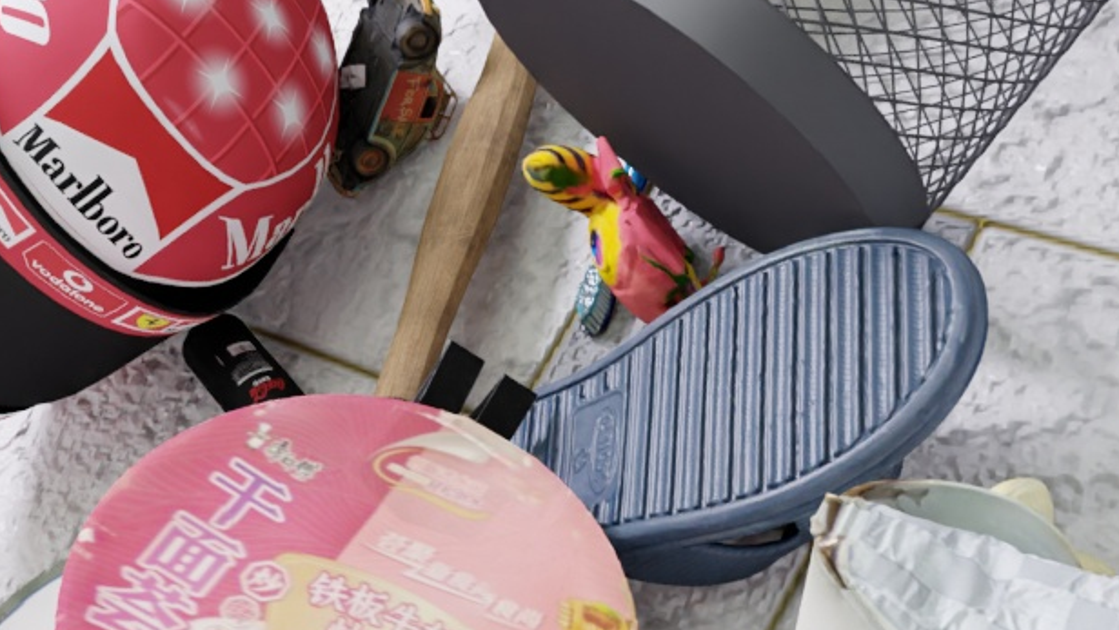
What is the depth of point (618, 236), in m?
0.638
